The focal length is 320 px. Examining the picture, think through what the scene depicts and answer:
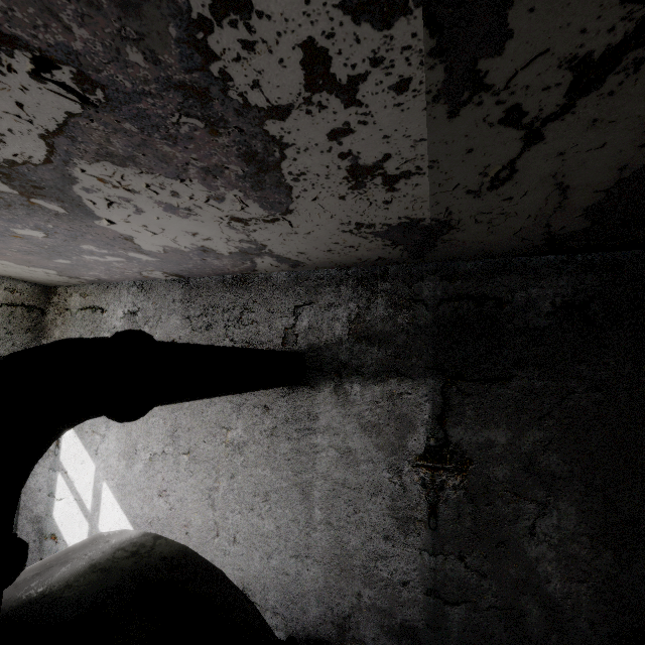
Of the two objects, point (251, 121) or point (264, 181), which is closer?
point (251, 121)

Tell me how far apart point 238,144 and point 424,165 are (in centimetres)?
146

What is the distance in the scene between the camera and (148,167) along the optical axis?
274 centimetres

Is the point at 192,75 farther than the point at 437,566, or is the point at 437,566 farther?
the point at 437,566

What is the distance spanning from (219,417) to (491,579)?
480 centimetres

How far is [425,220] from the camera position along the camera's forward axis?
11.7ft

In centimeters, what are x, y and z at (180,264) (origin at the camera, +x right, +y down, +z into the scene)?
(-249, -102, 567)

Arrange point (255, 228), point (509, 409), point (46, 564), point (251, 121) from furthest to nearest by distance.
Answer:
point (509, 409) → point (255, 228) → point (46, 564) → point (251, 121)

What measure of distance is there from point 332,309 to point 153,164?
340cm

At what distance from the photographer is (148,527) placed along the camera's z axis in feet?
20.4

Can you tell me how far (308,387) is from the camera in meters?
5.48

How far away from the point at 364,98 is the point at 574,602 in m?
5.98

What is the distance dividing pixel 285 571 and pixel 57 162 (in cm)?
617

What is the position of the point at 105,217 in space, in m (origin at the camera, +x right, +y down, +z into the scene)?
(-2.55, -1.24, 3.79)

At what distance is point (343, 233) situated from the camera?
4012 millimetres

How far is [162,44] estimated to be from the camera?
1646 millimetres

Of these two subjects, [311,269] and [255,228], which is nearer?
[255,228]

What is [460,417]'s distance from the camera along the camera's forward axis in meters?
4.66

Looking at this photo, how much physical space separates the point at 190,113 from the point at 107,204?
6.46 feet

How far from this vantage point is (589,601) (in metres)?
3.96

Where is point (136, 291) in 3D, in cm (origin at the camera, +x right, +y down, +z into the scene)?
(-406, -67, 704)

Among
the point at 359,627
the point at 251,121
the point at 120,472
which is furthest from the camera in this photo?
the point at 120,472

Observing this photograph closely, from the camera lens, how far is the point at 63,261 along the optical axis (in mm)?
5746
